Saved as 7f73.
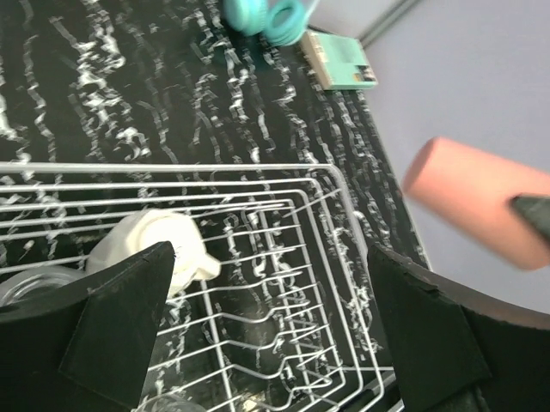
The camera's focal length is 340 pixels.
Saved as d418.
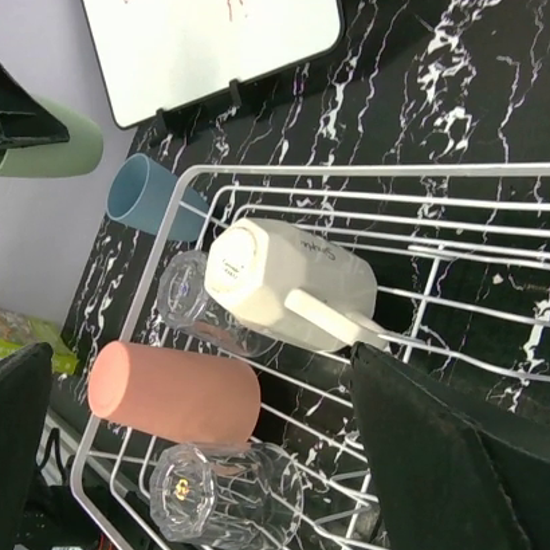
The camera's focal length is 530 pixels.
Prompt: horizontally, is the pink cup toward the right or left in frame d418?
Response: Left.

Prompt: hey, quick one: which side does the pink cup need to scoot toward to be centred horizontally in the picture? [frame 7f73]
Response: Left.

